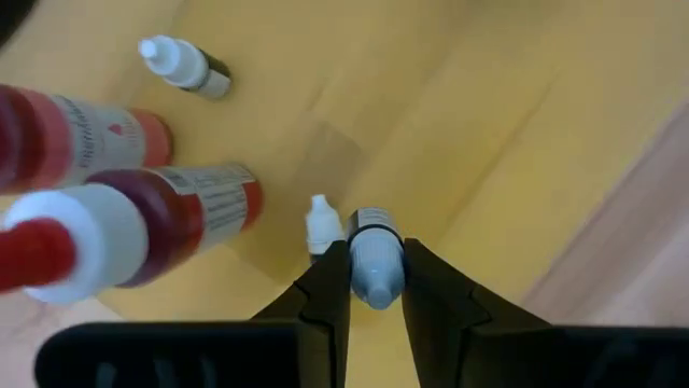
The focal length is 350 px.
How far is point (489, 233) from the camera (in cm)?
16.3
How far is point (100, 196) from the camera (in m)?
0.092
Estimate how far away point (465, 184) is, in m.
0.161
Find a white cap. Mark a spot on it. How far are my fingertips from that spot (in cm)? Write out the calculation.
Where the fingertips would meet: at (379, 258), depth ≈ 11.0 cm
White cap: at (97, 213), depth ≈ 8.8 cm
Forward = object depth - fingertip depth = 8.8 - 11.0 = -2.2 cm
Right of the fingertips ≈ -7.4 cm
Down from the fingertips ≈ -1.5 cm
Total distance = sqrt(forward^2 + right^2 + down^2) = sqrt((-2.2)^2 + (-7.4)^2 + (-1.5)^2) = 7.9 cm
